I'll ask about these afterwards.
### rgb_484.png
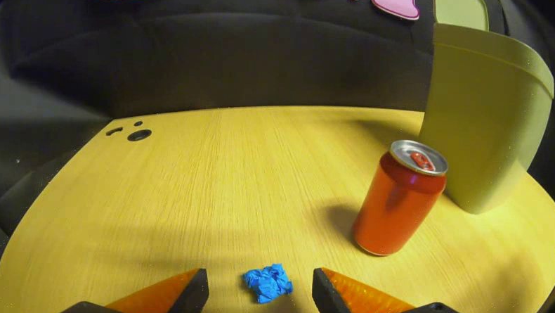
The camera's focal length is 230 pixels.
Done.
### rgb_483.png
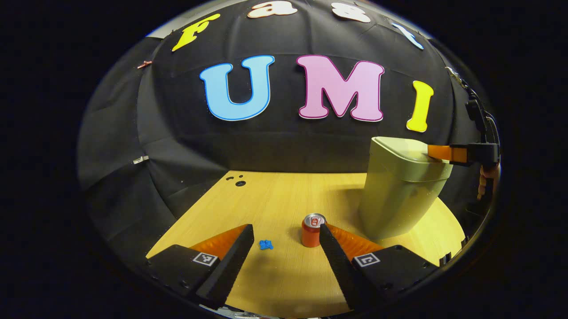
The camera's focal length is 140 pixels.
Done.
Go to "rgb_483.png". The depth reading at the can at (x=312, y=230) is 28 cm.
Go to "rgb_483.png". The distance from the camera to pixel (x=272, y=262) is 28 cm.
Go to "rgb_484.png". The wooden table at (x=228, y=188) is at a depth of 28 cm.
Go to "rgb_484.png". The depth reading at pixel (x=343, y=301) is 9 cm.
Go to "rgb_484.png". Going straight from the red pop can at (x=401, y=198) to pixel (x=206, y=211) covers 20 cm.
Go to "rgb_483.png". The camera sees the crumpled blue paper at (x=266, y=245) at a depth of 33 cm.
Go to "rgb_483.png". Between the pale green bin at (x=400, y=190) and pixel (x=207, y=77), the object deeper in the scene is pixel (x=207, y=77).
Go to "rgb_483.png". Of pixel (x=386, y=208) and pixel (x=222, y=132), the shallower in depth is pixel (x=386, y=208).
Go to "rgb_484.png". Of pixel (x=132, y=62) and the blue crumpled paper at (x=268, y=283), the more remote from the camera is pixel (x=132, y=62).
